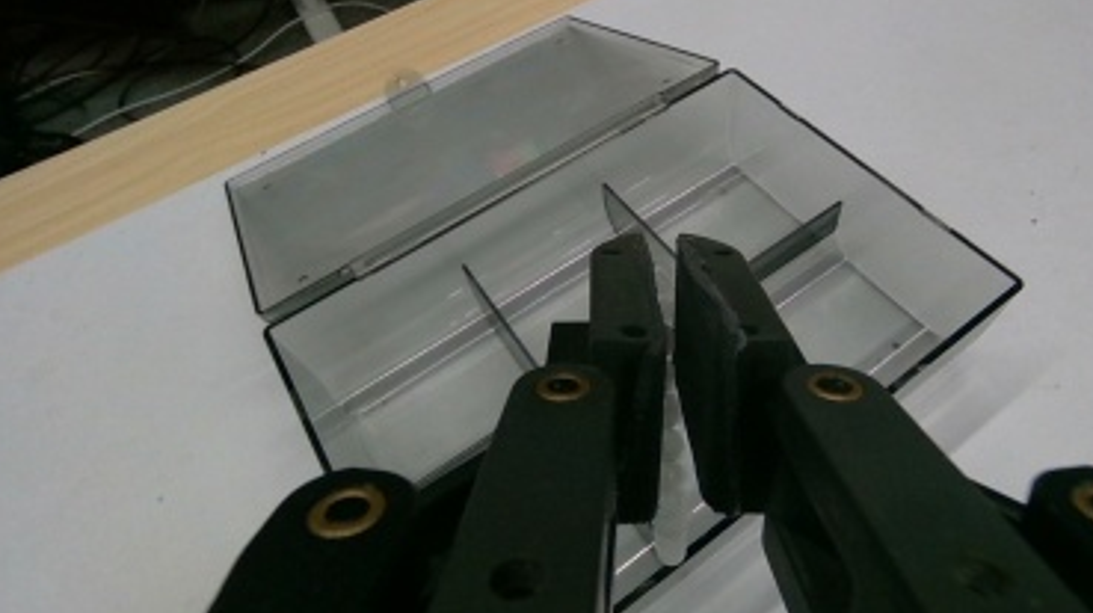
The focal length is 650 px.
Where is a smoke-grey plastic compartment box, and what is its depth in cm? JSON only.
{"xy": [351, 226], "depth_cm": 26.2}
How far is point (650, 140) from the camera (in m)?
0.239
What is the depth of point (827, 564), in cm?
6.8
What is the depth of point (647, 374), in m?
0.084
